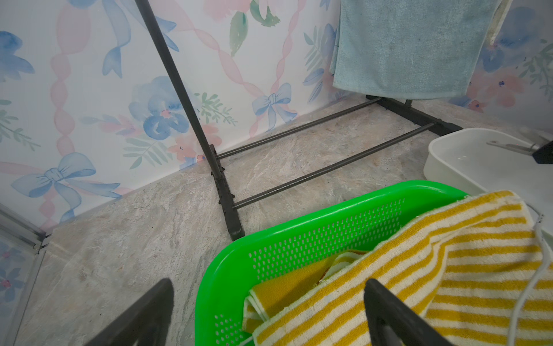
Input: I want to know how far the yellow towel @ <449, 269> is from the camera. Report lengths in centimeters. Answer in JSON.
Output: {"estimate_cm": 24.1}
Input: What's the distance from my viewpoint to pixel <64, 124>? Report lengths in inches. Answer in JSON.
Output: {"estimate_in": 15.7}
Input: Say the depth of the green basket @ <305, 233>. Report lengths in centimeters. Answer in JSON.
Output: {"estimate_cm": 26.9}
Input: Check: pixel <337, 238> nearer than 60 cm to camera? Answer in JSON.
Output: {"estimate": true}
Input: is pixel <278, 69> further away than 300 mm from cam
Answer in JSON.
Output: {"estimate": true}
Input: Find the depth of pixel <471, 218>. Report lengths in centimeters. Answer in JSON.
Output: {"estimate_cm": 22.8}
